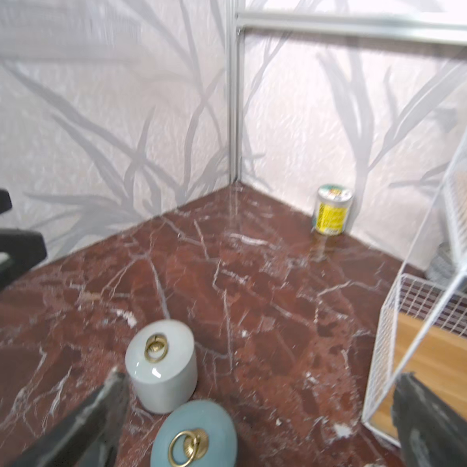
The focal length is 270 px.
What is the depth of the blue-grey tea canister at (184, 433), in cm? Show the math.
True size: about 7.1 cm
Opposite edges: (157, 433), (235, 433)
Apparent size = 235 - 157 = 78 px
Distance = focal length * true size / apparent size = 270 * 7.1 / 78 = 24.6 cm
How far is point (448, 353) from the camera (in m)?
0.40
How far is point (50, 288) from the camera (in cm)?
46.2
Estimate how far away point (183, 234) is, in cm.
60.2
